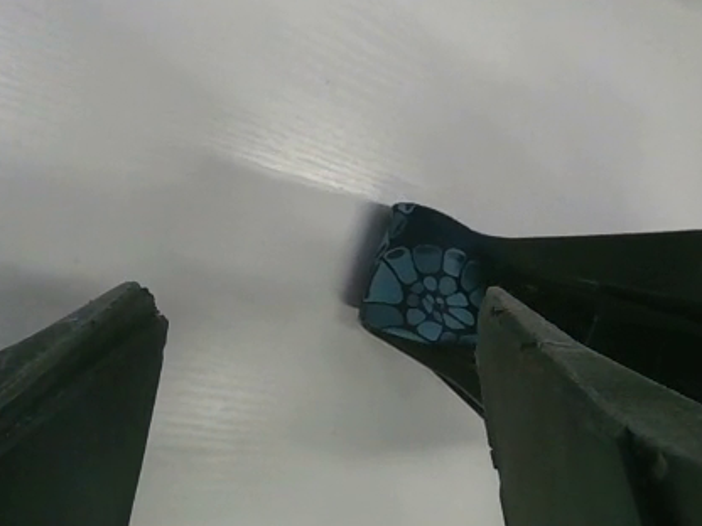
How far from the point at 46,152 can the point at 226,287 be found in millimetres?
67

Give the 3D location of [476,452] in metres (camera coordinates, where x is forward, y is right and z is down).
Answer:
(0.321, 0.054, 0.081)

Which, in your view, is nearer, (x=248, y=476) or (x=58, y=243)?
(x=58, y=243)

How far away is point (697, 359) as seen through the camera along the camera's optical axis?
0.204 metres

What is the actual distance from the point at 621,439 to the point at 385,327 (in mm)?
167

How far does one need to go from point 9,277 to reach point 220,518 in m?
0.104

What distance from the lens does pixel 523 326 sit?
0.118 meters

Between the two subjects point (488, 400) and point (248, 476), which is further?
point (248, 476)

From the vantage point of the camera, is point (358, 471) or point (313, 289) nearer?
point (313, 289)

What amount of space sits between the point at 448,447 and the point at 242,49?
18.3 cm

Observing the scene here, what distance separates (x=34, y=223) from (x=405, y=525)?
0.627 ft

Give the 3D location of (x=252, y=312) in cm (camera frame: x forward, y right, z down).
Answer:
(22.7, -3.1, 1.5)

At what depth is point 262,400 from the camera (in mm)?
236

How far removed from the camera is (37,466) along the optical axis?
92mm

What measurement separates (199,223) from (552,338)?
0.124 m

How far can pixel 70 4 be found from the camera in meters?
0.174

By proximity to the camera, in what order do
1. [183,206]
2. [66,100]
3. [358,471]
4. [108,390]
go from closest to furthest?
[108,390] < [66,100] < [183,206] < [358,471]

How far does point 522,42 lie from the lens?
0.978 feet

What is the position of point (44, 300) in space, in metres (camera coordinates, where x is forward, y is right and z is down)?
(0.183, -0.077, 0.009)

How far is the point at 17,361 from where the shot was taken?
0.329 ft

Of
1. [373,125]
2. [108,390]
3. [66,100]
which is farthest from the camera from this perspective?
[373,125]

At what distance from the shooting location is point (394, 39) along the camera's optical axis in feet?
0.816

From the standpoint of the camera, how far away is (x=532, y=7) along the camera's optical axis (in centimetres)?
29.9
